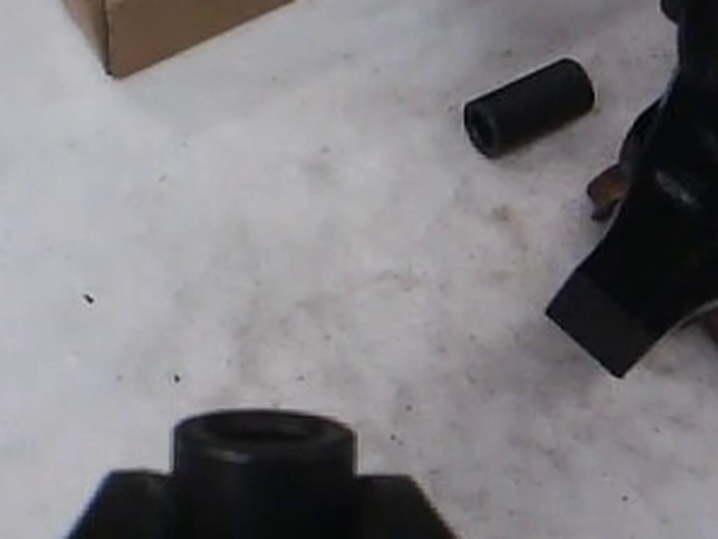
### please estimate depth for the spot at pixel (x=508, y=90)
a. 20 centimetres
b. 35 centimetres
c. 11 centimetres
b

### Need the camera-distance difference: the spot at pixel (x=586, y=380) minus the spot at pixel (x=197, y=436).
a. 10 centimetres
b. 22 centimetres
c. 46 centimetres
d. 97 centimetres
b

### From the camera, how far is the spot at pixel (x=209, y=8)?
a. 49 centimetres
b. 35 centimetres
b

